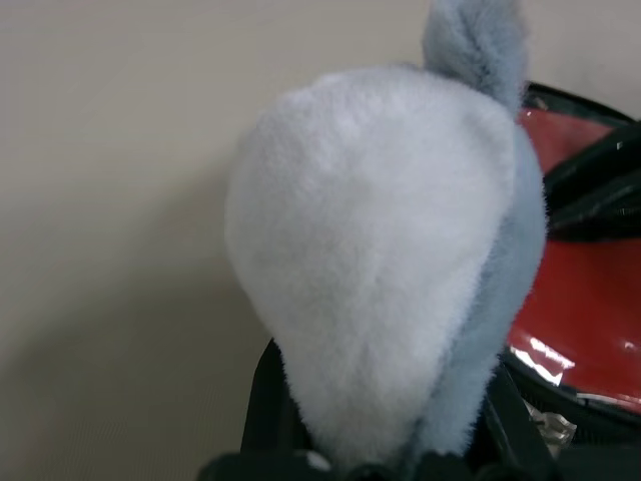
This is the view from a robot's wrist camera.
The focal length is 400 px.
What depth does the camera see the surface at x=356, y=291 at?
Options: 5.8cm | 10.7cm | 19.5cm
5.8cm

Depth of the surface at x=311, y=388 from the viewer?
Options: 6.1cm | 11.0cm
6.1cm

The surface at x=263, y=410 is how far from the camera?
Options: 16.8cm | 3.9cm | 10.3cm | 6.4cm
6.4cm

If I drew a straight line from the surface at x=311, y=388 to the surface at x=396, y=145, how long would it be?
Options: 6.2cm | 3.9cm
3.9cm

What's the length of the vector from the surface at x=428, y=37 to the surface at x=296, y=348?
Options: 11.6cm | 5.7cm
5.7cm

Check whether the distance from the camera to the surface at x=428, y=37 is below 20cm.
Options: No | Yes
Yes

How far into the scene is the surface at x=386, y=204, counting from the camera?
Options: 3.0cm | 1.5cm | 5.9cm | 0.8cm
5.9cm

